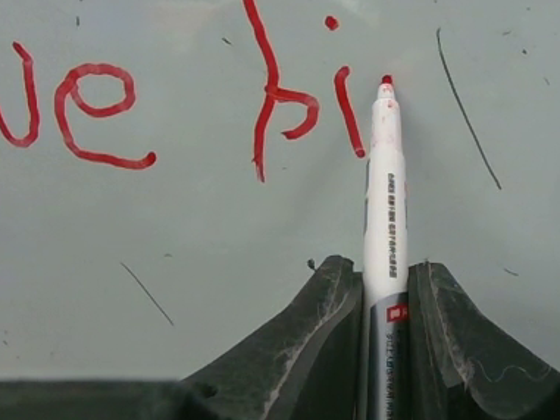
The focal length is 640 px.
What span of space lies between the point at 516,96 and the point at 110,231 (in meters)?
0.152

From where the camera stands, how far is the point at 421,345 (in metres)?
0.098

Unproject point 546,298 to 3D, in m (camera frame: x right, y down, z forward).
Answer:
(0.093, 0.031, 0.211)

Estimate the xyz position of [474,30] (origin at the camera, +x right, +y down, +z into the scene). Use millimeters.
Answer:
(53, -50, 168)

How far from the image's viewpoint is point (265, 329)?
3.92 inches

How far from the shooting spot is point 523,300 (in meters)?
0.215

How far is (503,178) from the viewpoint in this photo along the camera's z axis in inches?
7.49

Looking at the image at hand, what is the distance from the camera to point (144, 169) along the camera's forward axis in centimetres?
22.7

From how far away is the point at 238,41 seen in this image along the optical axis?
0.191 meters

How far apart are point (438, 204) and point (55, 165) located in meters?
0.132

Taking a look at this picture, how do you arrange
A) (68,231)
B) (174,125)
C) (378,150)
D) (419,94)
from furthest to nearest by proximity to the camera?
(68,231), (174,125), (419,94), (378,150)

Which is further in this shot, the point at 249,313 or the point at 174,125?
the point at 249,313

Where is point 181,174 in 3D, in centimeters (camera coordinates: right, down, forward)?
(-3.2, -1.2, 22.4)

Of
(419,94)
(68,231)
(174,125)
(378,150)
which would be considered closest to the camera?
(378,150)

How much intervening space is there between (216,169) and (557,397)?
0.193 m

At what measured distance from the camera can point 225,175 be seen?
0.220 metres

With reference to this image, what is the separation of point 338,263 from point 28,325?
192mm

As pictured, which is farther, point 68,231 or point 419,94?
point 68,231

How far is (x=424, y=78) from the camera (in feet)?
0.590

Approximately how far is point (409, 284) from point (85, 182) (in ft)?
0.470

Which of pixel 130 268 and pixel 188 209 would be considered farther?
pixel 130 268

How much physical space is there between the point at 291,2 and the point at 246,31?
17 mm

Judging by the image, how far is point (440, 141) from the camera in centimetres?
19.0
